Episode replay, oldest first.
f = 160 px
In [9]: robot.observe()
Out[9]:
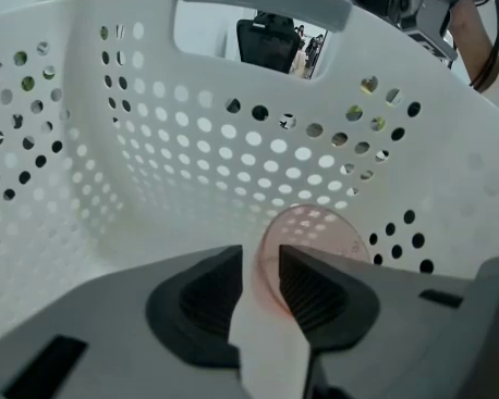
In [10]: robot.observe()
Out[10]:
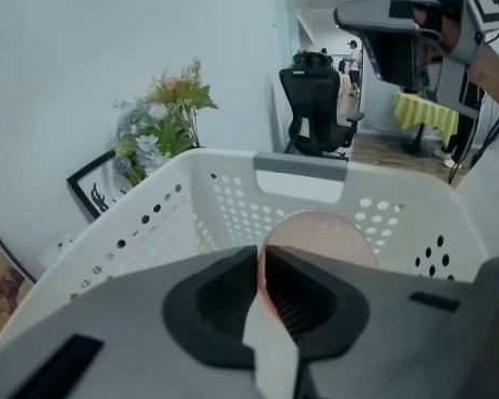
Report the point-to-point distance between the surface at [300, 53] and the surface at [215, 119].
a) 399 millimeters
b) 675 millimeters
b
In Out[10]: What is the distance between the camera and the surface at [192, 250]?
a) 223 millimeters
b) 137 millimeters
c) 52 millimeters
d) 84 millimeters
a
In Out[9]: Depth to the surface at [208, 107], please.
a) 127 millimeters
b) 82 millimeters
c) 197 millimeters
b
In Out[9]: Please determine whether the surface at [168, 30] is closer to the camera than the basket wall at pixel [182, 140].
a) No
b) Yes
b
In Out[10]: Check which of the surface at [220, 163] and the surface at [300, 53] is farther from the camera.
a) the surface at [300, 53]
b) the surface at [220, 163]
a
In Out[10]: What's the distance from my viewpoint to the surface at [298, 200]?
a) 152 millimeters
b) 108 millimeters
a
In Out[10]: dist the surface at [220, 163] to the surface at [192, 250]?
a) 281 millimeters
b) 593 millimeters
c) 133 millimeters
c
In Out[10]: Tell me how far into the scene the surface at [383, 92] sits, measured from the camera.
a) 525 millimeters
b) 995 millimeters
b
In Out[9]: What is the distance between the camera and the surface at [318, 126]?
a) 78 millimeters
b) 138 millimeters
a
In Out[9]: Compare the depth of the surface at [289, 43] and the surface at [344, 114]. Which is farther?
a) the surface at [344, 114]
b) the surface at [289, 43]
b
